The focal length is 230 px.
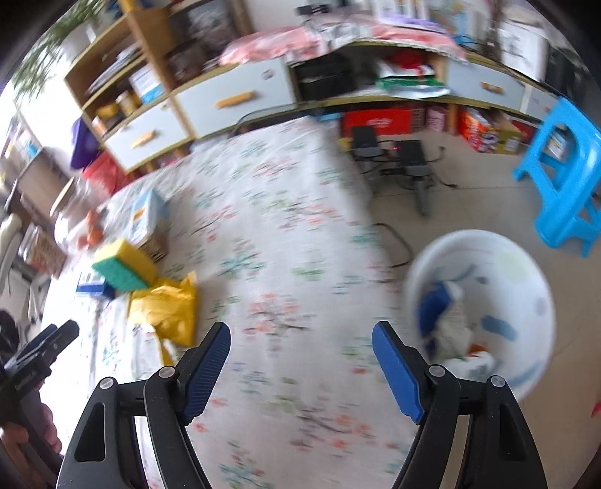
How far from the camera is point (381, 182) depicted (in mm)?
669

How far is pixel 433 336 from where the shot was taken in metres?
0.226

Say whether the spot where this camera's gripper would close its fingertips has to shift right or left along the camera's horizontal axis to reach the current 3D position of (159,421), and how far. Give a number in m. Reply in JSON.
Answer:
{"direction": "left", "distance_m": 0.042}

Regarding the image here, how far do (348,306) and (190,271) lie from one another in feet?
0.563

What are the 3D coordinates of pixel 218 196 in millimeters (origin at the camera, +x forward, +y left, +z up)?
(286, 110, 91)

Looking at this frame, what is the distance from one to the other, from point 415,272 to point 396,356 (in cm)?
14.1

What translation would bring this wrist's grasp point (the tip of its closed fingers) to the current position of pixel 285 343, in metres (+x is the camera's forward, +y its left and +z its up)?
(0.049, 0.014, -0.027)

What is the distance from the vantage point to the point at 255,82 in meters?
0.534

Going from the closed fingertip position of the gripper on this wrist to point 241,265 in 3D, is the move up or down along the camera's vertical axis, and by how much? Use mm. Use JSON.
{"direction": "up", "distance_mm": 36}

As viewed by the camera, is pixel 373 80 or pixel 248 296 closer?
pixel 248 296

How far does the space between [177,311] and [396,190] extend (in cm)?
66.2

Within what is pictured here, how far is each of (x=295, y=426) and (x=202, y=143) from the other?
2.925 feet

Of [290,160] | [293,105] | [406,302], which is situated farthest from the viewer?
[293,105]

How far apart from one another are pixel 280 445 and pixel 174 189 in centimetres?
37.4

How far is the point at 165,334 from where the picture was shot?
19.1 centimetres

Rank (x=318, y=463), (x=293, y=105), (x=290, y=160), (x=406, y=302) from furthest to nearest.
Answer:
(x=293, y=105)
(x=290, y=160)
(x=406, y=302)
(x=318, y=463)

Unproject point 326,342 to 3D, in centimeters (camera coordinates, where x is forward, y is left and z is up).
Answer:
(17.2, -1.9, -6.0)

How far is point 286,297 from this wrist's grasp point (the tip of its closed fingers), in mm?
71

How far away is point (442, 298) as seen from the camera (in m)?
0.242

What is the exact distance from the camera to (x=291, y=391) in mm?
158

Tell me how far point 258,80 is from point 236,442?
80.4cm

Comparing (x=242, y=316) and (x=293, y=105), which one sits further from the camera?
(x=293, y=105)

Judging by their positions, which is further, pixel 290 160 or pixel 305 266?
pixel 290 160

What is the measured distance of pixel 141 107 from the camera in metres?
0.550

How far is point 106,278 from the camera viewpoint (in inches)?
8.35

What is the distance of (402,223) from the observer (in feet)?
1.916

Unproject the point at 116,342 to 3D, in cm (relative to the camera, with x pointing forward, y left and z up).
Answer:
(21.1, 23.4, -9.7)
